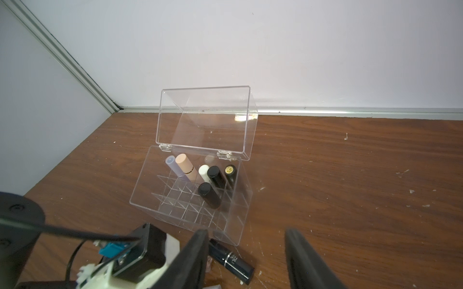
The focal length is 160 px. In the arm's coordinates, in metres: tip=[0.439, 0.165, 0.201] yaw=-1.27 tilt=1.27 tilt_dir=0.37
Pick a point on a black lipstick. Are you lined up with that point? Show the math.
Black lipstick: at (224, 256)
Spot straight below the gripper: (268, 285)
Error right in the picture ≈ -0.059 m
Error up in the picture ≈ 0.031 m
Picture right, in the arm's axes = (cos(yaw), sin(yaw)) = (cos(-1.27), sin(-1.27)) = (0.296, -0.955)
Picture up, in the arm's axes = (-sin(yaw), cos(yaw)) = (0.955, 0.296)
Move = error right · picture right + error up · picture up = -0.059 · (0.296, -0.955) + 0.031 · (0.955, 0.296) = (0.012, 0.066) m
Goal = tip + move = (0.439, 0.165) + (0.012, 0.066) = (0.451, 0.231) m
Length of the move = √(0.012² + 0.066²) = 0.067 m
Lined up (within 0.02 m)? 0.067 ≥ 0.02, so no
